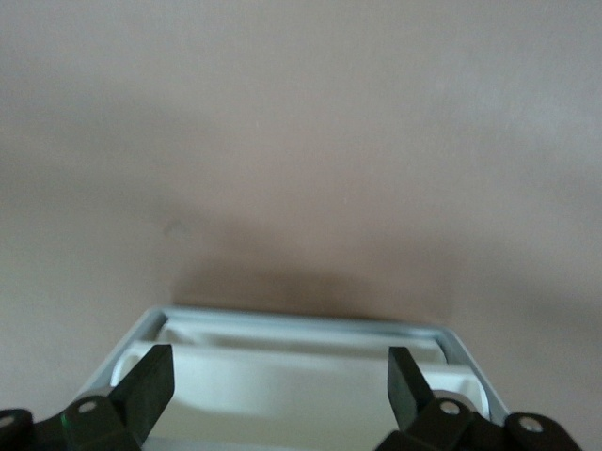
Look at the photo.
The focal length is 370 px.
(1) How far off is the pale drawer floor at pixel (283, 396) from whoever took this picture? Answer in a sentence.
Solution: The pale drawer floor at pixel (283, 396) sits 26.8 centimeters from the camera.
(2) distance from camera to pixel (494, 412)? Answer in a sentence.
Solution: The z-distance from the camera to pixel (494, 412) is 24.4 centimeters.
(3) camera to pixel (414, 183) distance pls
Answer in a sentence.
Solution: Pixel (414, 183) appears at a camera distance of 30.7 centimeters.
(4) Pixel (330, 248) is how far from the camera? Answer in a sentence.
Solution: Measured from the camera, pixel (330, 248) is 32.8 centimeters away.
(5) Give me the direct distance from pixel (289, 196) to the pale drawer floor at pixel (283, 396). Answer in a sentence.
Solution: distance from pixel (289, 196) to the pale drawer floor at pixel (283, 396) is roughly 15.8 centimeters
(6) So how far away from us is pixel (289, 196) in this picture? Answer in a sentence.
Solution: Pixel (289, 196) lies at roughly 31.5 centimeters from the camera.
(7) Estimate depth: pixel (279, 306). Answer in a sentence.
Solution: The estimated depth of pixel (279, 306) from the camera is 34.8 centimeters.
